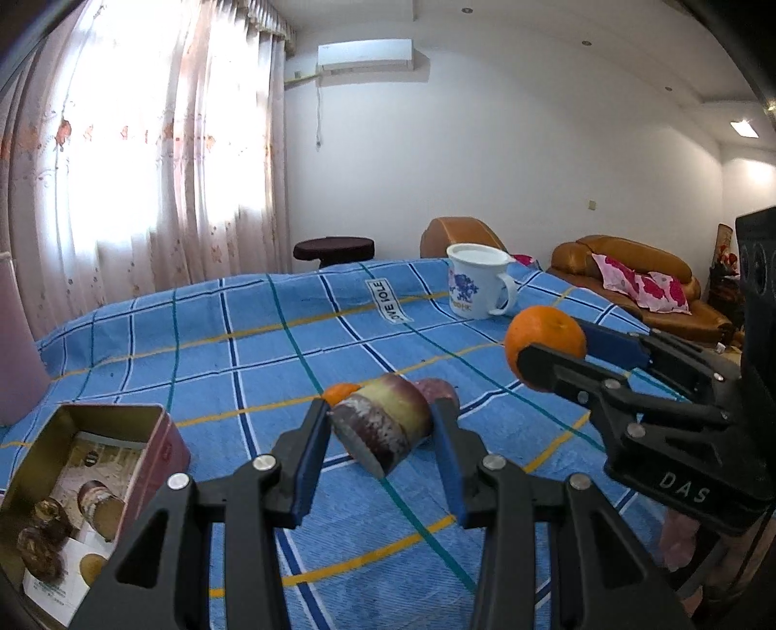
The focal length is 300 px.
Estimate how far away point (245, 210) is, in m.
1.814
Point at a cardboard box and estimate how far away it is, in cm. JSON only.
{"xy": [165, 456], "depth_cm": 15.0}
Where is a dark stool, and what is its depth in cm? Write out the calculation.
Pixel: (335, 250)
Endpoints: (294, 257), (374, 244)
Span in pixels = sqrt((374 - 294)**2 + (257 - 244)**2) = 81 px
Real span ~ 58.1 cm
Depth = focal length * real span / span in pixels = 300 * 58.1 / 81 = 215.2 cm
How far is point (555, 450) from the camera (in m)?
0.190
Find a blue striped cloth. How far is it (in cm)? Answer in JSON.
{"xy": [238, 355], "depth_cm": 32.9}
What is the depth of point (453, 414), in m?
0.105
